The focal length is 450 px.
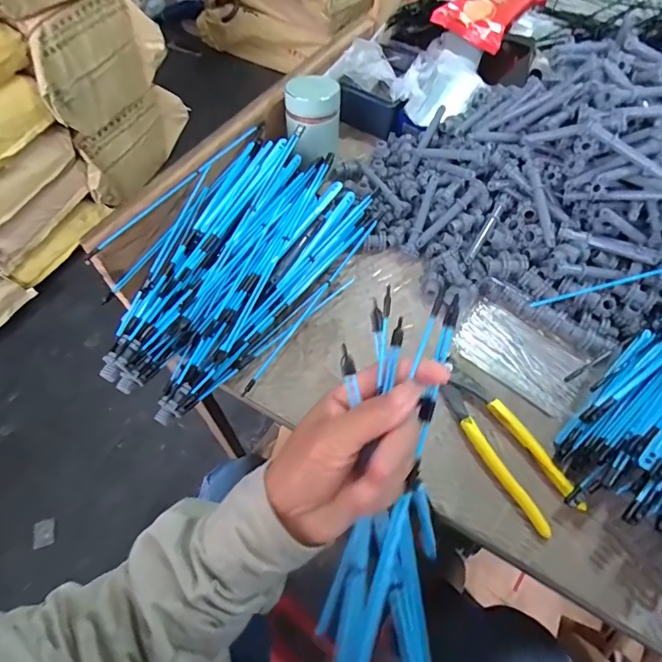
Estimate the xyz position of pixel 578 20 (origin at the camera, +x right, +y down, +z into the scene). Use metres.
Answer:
(0.436, -0.546, 0.753)

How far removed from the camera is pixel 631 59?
18.38 inches

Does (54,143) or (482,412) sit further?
(54,143)

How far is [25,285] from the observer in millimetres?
1318

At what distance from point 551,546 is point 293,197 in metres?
0.40

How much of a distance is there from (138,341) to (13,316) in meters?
1.18

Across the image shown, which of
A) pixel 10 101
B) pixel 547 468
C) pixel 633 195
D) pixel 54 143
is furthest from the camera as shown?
pixel 54 143

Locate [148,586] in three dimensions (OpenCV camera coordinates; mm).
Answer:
(-109, 152, 275)

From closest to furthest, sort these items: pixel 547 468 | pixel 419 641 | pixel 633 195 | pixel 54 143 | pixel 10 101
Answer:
pixel 419 641 → pixel 547 468 → pixel 633 195 → pixel 10 101 → pixel 54 143

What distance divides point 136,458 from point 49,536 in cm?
23.6

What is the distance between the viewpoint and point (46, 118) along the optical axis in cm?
119.7

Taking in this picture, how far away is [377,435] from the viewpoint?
257 mm

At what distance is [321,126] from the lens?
519 mm

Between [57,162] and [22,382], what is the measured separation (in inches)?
25.19

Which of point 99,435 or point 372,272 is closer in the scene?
point 372,272

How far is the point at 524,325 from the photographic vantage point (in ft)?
1.57

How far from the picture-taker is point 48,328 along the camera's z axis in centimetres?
130.7

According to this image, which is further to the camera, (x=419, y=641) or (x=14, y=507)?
(x=14, y=507)

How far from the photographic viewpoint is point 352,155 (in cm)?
61.9

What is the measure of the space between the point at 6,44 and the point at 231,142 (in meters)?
1.06

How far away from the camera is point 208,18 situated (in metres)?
1.94

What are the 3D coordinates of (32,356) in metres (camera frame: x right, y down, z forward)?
(-0.841, 0.068, 1.261)

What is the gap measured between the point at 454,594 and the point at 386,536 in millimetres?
724
